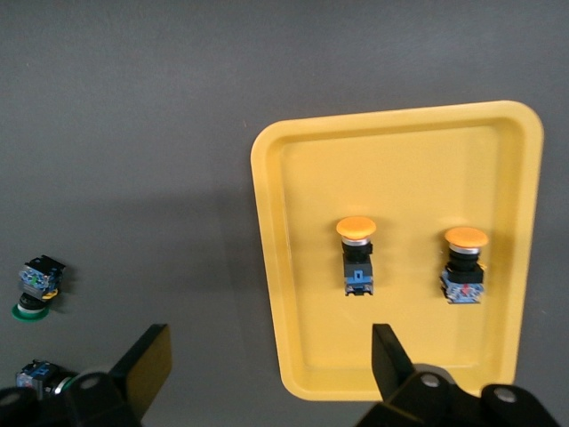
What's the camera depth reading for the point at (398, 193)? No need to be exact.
361 millimeters.
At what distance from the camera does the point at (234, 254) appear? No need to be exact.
407 millimeters.
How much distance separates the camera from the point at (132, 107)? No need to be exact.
367 millimeters.
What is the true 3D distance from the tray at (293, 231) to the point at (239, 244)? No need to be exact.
67 millimeters.
